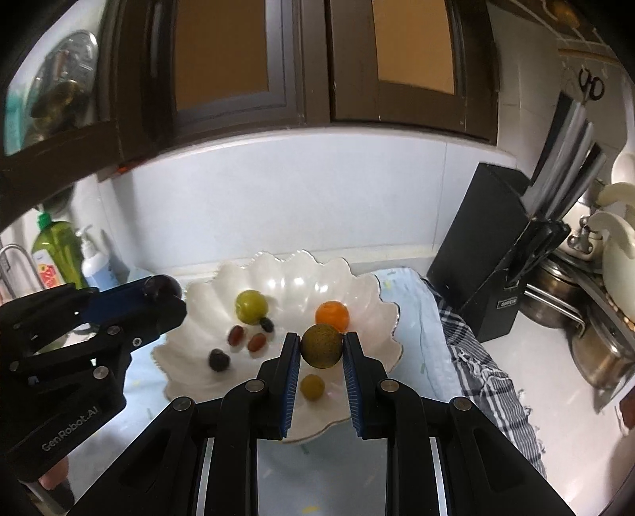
What is the distance between the camera and point (x=145, y=354) in centimeters?
Answer:
28.8 cm
Tell me the distance between the scalloped white bowl at (x=358, y=281) and the olive-green fruit at (x=321, y=345). In centimeters, please.
Answer:
22.2 cm
Depth comparison between the scalloped white bowl at (x=358, y=281) and the olive-green fruit at (x=321, y=345): which is farther?
Answer:
the scalloped white bowl
Compute the depth of point (x=326, y=449) in camera coordinates. In centimeters, please.
Answer:
19.5 cm
Determine whether point (x=306, y=281) is located at a distance greater than 17 cm from the camera. Reply YES or NO.
Answer:
YES
Can you tell how far point (x=333, y=458) is from the camera in centimeters?
Answer:
18.7 cm
